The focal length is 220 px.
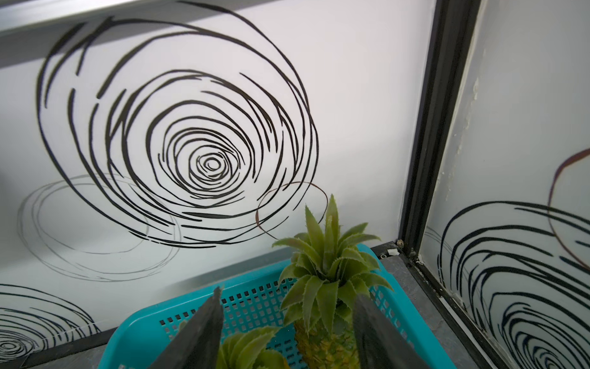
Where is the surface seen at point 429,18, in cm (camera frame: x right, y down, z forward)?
(15.4, -17.8, 25.0)

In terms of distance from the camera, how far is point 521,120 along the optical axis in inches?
8.68

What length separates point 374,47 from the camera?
0.835ft

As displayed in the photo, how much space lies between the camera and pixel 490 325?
0.32 metres

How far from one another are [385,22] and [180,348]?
312 millimetres

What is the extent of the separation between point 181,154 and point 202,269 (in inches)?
8.34

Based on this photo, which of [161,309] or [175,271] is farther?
[175,271]

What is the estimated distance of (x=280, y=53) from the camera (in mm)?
237

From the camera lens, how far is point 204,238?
0.35 metres

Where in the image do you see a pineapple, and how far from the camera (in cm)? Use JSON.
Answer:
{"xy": [323, 267], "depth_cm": 19.4}

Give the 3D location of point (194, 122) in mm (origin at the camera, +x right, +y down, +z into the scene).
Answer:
(-123, -70, 255)

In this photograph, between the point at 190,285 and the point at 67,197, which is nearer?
the point at 67,197

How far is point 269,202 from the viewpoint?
33.9cm

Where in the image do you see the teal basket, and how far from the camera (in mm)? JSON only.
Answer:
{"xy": [252, 304], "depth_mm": 312}

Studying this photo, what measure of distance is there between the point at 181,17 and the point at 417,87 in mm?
289

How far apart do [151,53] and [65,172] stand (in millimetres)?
178

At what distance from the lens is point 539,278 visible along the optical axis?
24.1 cm

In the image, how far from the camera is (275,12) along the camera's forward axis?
217 mm

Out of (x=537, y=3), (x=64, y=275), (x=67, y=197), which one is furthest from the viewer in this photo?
(x=64, y=275)
